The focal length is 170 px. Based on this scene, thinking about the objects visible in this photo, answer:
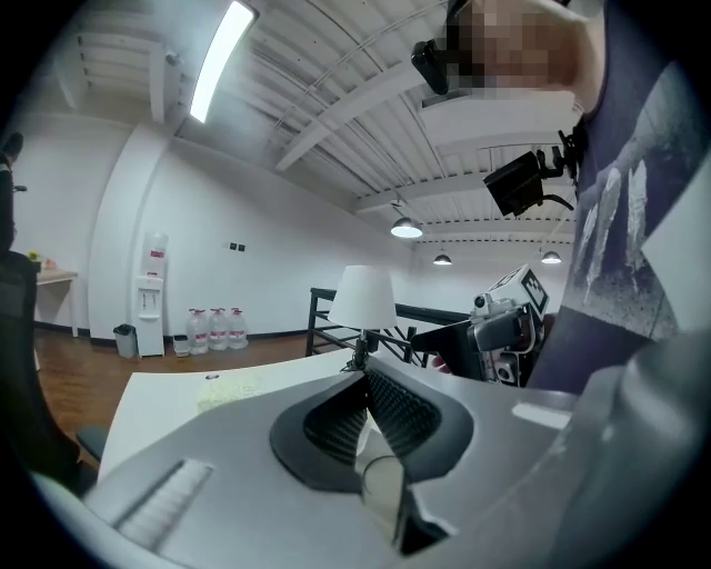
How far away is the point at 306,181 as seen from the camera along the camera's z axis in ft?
8.633

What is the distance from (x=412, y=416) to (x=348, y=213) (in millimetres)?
3655

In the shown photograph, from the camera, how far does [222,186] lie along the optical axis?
1.727 metres

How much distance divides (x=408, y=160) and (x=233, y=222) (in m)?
2.660

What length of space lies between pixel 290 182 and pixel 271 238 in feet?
3.292

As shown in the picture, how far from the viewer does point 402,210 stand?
3711mm

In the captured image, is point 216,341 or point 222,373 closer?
point 222,373

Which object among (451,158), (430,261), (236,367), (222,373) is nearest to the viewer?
(222,373)

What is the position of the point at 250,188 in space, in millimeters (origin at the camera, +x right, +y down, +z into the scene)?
(-1613, -1343, 2011)

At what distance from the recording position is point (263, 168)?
2.076 meters

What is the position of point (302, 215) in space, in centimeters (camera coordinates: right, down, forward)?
(-99.6, -111.6, 267.8)

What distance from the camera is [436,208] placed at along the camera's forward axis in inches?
133.36

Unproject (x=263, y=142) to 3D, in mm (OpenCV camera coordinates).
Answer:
(-1488, -2108, 1925)

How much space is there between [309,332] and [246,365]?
0.950 m

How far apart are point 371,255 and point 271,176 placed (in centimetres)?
265.5

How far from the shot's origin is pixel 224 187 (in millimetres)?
1750

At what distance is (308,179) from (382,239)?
7.681ft

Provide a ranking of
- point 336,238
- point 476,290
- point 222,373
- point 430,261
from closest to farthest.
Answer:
1. point 222,373
2. point 336,238
3. point 476,290
4. point 430,261

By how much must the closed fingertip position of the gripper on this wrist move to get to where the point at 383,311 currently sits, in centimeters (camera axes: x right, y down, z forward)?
(5.3, 3.2, 33.4)

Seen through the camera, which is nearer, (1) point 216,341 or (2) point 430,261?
(1) point 216,341

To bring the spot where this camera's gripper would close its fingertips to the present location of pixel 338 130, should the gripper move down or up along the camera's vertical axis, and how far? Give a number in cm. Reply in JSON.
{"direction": "up", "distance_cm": 199.6}

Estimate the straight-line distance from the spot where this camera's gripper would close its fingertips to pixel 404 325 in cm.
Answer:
487.6

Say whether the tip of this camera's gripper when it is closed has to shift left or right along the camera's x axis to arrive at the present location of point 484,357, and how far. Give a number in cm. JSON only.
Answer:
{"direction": "right", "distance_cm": 15.0}

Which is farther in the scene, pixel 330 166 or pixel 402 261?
pixel 402 261

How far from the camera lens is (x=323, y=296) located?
148.3 cm

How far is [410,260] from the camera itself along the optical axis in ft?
17.993

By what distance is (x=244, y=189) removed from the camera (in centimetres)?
195.7
